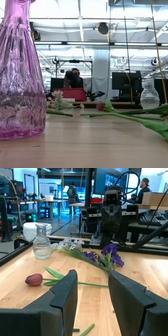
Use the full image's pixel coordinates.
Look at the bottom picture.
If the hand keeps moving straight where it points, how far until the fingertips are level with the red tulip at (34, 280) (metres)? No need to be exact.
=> 0.26 metres from the fingertips.
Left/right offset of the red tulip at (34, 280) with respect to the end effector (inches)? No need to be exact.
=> My estimate is 5 inches to the left.
